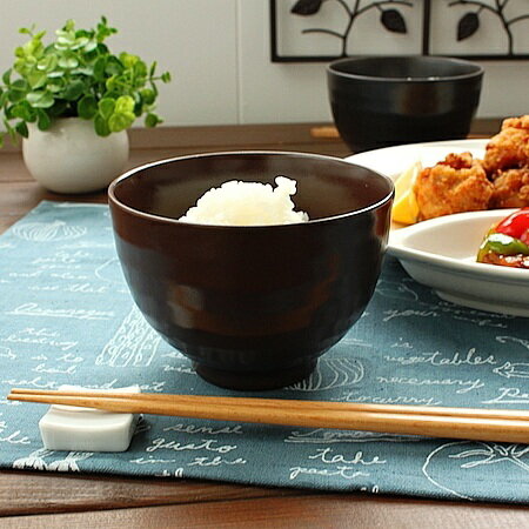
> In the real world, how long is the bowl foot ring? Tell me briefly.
That's around 4.7 cm.
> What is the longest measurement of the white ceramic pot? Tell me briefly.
6.6 cm, roughly.
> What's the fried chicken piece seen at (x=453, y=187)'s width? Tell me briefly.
Approximately 3.8 cm.
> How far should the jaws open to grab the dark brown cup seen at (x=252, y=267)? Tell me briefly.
Best guess: 10.3 cm.
